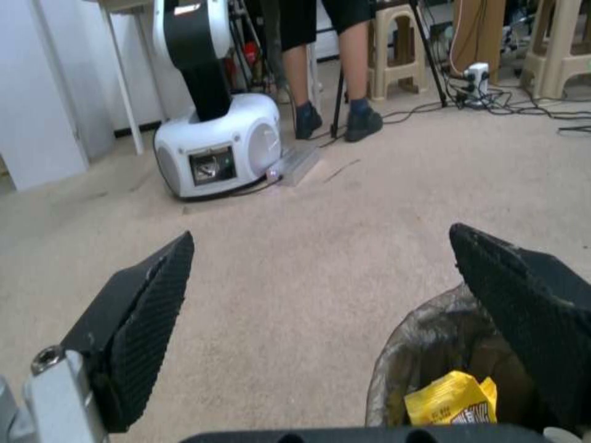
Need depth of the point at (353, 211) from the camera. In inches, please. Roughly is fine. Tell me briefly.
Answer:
From the viewpoint of this photo, the point at (353, 211) is 37 inches away.
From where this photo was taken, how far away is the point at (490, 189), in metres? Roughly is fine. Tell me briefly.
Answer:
Looking through the camera, the point at (490, 189) is about 0.89 metres away.
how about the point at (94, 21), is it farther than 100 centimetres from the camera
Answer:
Yes
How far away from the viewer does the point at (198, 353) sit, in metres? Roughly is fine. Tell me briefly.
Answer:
The depth of the point at (198, 353) is 0.62 metres.
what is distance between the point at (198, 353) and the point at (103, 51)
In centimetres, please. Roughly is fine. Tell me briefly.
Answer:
The point at (198, 353) and the point at (103, 51) sit about 191 centimetres from each other.
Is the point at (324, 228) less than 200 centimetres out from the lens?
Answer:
Yes
